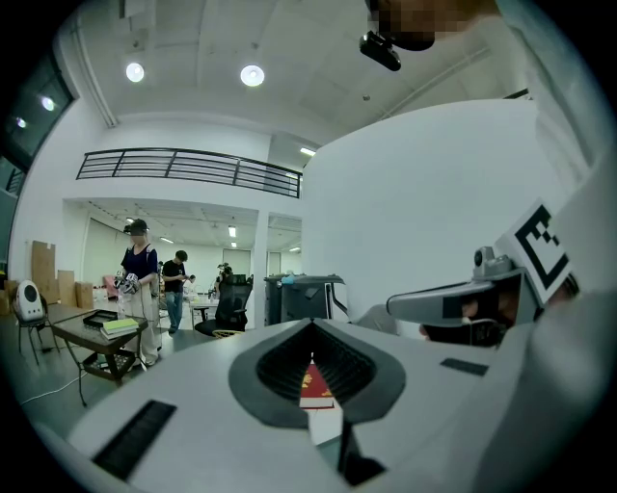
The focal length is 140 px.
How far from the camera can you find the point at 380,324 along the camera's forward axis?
126.4 centimetres

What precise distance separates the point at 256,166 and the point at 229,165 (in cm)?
63.2

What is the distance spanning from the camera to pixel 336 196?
2.153 metres

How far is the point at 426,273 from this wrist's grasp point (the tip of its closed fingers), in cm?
132.2

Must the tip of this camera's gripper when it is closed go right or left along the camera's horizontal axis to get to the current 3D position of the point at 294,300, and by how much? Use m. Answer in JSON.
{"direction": "left", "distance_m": 0.143}

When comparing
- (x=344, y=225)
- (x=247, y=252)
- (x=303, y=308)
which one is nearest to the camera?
(x=303, y=308)

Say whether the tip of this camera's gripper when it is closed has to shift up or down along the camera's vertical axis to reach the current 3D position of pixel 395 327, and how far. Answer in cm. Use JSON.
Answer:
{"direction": "down", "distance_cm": 71.0}

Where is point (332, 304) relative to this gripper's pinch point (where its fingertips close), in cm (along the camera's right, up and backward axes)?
(22.9, -53.8, -128.5)

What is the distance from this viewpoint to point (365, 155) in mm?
1671

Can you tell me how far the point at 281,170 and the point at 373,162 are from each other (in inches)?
98.26

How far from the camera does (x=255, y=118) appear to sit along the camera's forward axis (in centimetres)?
304.1

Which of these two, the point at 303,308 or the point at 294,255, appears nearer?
the point at 303,308

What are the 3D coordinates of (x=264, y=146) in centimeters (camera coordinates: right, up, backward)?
(-118.7, 269.8, -338.7)

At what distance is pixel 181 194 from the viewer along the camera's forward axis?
2.182 metres

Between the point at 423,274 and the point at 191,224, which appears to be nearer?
the point at 423,274

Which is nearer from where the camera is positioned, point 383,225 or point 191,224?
point 383,225

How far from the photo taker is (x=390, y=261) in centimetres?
130.1

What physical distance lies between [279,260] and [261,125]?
204.13 inches

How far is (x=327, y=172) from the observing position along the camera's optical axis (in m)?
2.452

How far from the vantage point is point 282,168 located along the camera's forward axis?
3.313 metres

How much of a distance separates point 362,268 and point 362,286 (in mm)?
209

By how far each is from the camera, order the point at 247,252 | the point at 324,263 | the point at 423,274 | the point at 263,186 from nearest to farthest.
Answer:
the point at 423,274 < the point at 324,263 < the point at 263,186 < the point at 247,252

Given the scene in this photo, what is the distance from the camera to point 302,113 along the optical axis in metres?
3.235

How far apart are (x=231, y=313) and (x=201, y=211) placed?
105.66 inches

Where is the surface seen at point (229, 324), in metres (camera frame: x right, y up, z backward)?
(-1.045, -1.036, -1.659)

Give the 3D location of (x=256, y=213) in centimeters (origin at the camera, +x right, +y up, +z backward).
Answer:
(-108.0, 69.4, -290.1)

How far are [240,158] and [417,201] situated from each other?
3538mm
